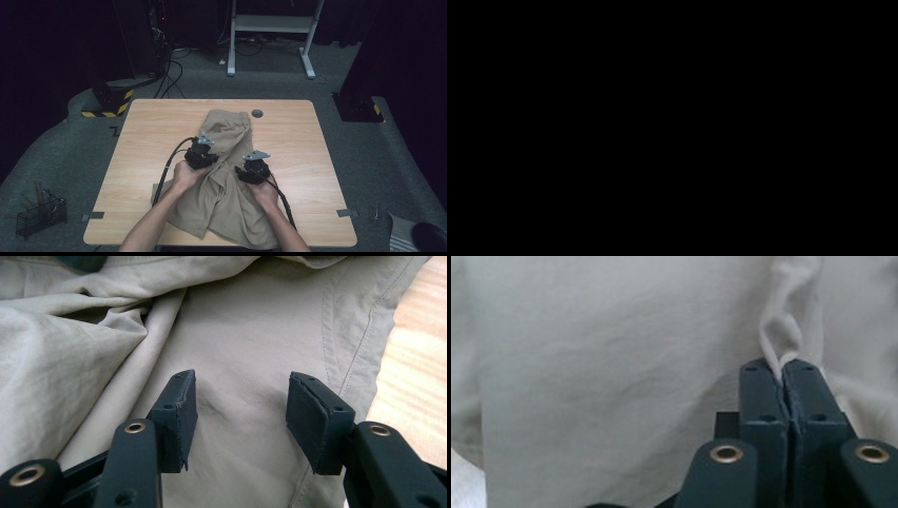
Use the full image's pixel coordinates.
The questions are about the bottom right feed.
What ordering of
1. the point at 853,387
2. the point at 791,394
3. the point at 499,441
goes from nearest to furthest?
1. the point at 791,394
2. the point at 499,441
3. the point at 853,387

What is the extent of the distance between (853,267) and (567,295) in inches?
4.87

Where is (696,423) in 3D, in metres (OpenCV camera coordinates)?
(0.008, 0.014, 0.133)

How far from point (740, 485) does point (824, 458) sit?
0.90 inches

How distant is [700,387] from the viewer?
0.458 feet

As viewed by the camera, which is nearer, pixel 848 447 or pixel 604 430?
pixel 848 447

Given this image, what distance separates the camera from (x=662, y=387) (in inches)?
5.45

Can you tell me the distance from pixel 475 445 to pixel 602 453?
3.7cm

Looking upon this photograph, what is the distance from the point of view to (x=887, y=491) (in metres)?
0.057

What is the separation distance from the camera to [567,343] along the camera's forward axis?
0.141 m

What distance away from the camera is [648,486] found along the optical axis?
12.0 centimetres

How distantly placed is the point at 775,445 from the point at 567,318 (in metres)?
0.096

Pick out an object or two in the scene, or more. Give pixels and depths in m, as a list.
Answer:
- beige cloth (786, 333): 0.120 m

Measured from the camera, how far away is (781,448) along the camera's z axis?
7.8 centimetres

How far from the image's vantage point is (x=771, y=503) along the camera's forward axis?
0.077m

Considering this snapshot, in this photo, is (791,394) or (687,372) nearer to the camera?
(791,394)

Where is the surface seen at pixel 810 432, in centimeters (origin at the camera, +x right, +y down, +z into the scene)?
(2.7, 1.0, 7.6)

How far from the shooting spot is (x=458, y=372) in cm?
13.7
